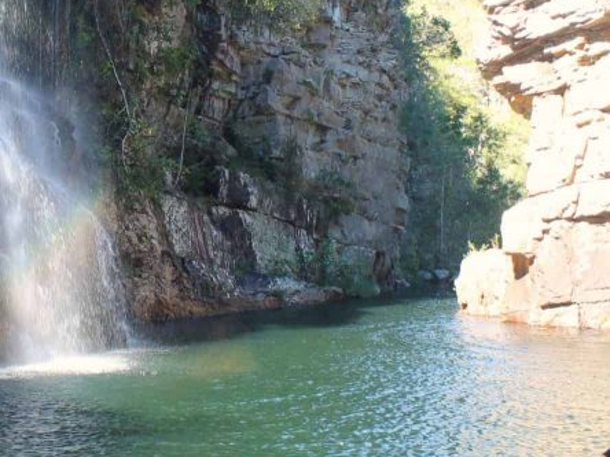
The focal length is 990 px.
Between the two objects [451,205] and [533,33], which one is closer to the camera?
[533,33]

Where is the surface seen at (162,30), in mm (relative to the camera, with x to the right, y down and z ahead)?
(-4208, -5883, 29052)

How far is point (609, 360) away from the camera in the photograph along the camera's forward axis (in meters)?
19.5

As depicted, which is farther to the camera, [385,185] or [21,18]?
[385,185]

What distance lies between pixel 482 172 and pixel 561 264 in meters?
27.7

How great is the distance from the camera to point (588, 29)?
28128 mm

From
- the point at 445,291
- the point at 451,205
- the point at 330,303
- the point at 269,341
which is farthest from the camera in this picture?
the point at 451,205

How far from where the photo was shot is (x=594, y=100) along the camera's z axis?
90.1 ft

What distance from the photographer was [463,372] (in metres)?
17.6

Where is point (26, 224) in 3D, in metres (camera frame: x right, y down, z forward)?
(-5.20, -0.07, 18.11)

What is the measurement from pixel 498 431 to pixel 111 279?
1112cm

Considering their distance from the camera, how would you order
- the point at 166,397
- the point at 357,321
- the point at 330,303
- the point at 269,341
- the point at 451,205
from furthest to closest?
the point at 451,205
the point at 330,303
the point at 357,321
the point at 269,341
the point at 166,397

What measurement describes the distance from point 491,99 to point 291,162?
79.2 feet

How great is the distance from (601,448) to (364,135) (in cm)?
3157

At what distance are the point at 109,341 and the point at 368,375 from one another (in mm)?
6028

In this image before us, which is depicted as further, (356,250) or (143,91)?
(356,250)

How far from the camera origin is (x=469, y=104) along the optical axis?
56.3 metres

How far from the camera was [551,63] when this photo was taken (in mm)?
29123

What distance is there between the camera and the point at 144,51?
93.0 feet

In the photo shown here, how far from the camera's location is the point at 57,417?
476 inches

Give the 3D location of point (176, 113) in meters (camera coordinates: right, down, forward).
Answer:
(-4.21, -3.79, 32.26)

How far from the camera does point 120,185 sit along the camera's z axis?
26110mm

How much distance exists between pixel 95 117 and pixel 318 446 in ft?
54.6
